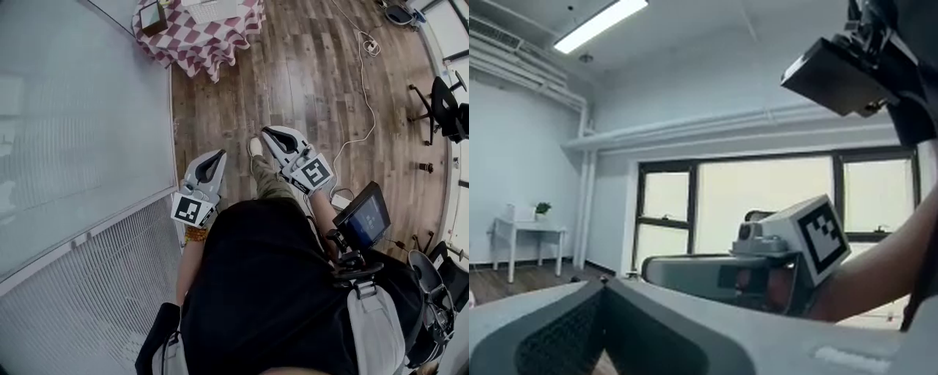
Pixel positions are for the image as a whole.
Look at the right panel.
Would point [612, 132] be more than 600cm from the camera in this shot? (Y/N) N
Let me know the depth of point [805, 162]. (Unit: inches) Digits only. 117.6
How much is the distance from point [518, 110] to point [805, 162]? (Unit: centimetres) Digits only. 402.8
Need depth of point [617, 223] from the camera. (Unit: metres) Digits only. 3.480
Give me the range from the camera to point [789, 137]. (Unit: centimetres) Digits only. 295.5
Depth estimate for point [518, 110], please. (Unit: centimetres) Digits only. 267.1
